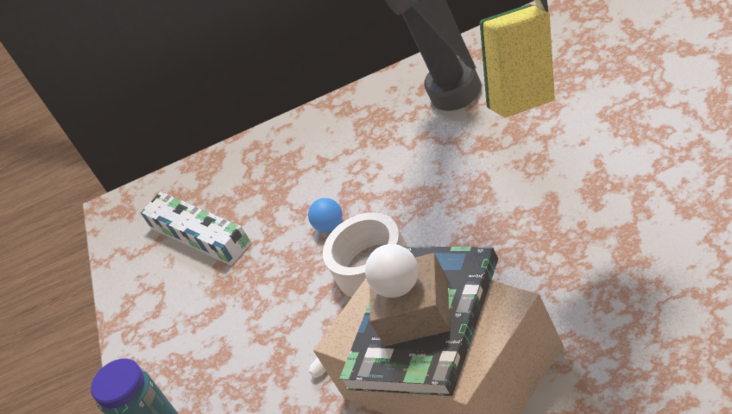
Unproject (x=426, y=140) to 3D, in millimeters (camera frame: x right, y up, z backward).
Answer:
(80, 88, -2158)

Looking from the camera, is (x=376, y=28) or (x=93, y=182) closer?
(x=376, y=28)

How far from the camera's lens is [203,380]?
201.4 centimetres

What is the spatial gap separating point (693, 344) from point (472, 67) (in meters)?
0.385

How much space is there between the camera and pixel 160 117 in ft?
8.108

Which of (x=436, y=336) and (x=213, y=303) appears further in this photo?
(x=213, y=303)

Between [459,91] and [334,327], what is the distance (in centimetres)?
44.0

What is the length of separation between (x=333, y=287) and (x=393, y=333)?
285 mm

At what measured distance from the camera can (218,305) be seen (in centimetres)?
209.3

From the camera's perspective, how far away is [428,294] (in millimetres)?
1745

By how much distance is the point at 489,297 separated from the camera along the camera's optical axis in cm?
180.2

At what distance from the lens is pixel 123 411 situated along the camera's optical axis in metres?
1.847

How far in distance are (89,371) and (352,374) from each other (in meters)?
1.581

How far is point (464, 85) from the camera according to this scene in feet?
7.060

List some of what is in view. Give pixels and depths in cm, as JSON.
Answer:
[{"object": "sponge", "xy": [517, 60], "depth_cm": 175.0}]

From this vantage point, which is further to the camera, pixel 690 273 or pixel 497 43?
pixel 690 273

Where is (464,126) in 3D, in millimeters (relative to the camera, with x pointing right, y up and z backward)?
(129, 106, -2149)

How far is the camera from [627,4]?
2.191m
